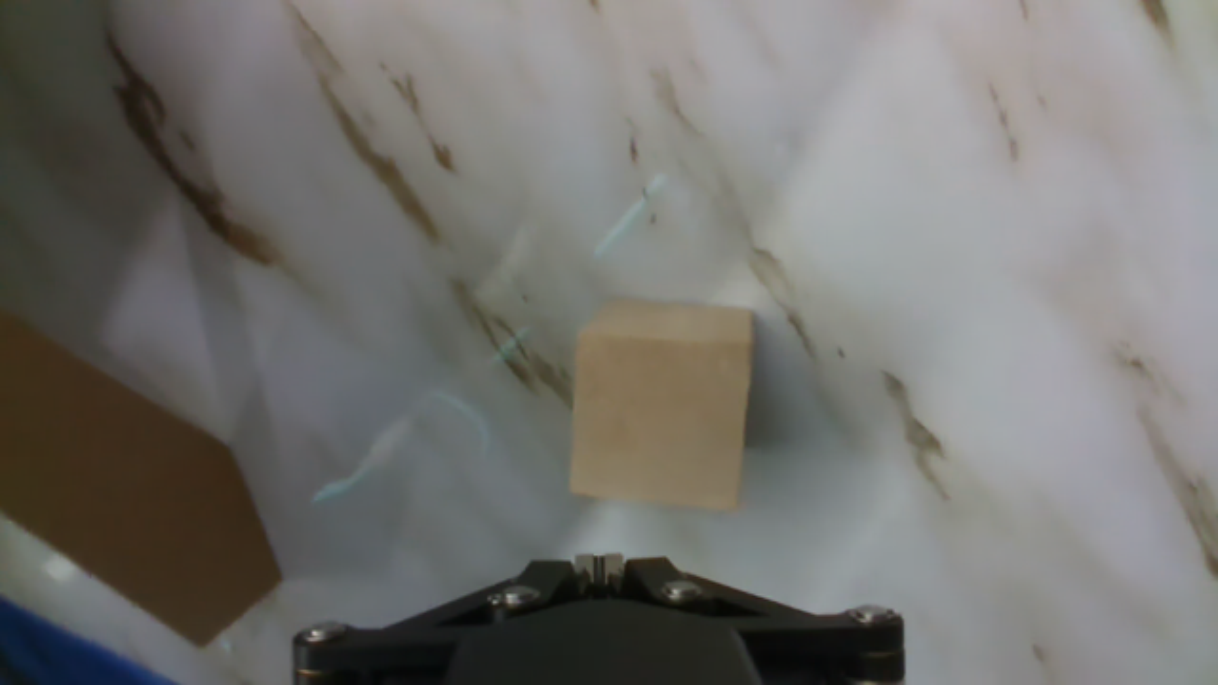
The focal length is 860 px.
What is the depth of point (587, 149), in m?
0.331
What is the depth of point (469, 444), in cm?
36.5
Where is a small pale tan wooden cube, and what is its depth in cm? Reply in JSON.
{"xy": [667, 352], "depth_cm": 28.4}
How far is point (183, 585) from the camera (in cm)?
33.7
